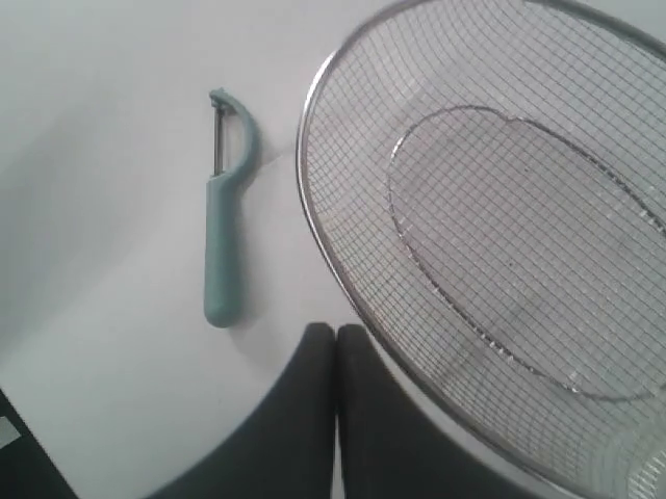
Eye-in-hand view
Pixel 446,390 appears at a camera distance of 32 centimetres.
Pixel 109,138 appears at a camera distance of 38 centimetres.
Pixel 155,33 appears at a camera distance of 39 centimetres.
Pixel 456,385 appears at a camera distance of 32 centimetres.
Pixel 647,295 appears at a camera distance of 31 centimetres.
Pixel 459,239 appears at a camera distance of 33 centimetres.
